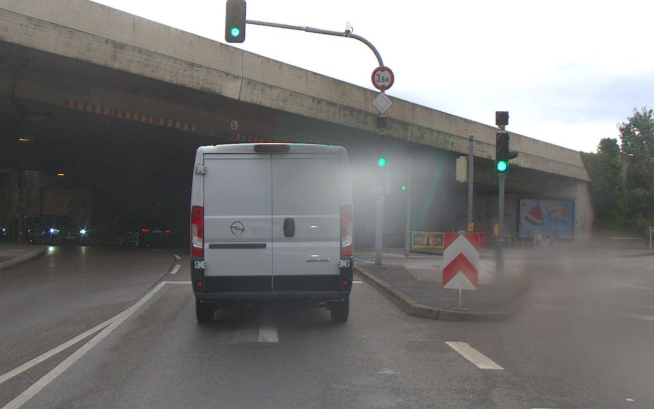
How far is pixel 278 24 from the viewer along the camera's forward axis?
21.2 m

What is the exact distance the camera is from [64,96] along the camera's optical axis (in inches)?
1047

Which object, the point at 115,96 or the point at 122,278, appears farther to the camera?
the point at 115,96

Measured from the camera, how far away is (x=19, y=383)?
269 inches

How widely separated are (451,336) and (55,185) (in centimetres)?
5258

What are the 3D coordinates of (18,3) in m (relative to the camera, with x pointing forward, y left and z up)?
(22.34, 8.45, 5.24)

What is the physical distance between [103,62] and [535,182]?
38223mm

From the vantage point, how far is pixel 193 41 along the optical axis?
27.6 meters

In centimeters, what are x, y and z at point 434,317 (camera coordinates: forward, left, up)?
(1142, -146, -148)

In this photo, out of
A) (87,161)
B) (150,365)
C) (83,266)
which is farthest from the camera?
(87,161)

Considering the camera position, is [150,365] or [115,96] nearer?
[150,365]

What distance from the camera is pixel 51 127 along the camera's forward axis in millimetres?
32275

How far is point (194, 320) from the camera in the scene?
31.7 feet

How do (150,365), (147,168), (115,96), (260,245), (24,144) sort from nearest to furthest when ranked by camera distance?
(150,365)
(260,245)
(115,96)
(24,144)
(147,168)

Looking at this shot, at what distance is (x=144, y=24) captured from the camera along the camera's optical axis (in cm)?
2595

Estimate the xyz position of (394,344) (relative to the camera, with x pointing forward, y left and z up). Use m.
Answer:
(9.17, -0.74, -1.47)

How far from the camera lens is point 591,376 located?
7662 millimetres

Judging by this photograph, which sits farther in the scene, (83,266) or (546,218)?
(546,218)

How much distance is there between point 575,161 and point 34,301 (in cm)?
4751

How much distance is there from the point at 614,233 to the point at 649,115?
427 inches

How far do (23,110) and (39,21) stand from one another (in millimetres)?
5632

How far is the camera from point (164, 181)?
2283 inches

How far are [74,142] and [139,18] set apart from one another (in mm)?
13711
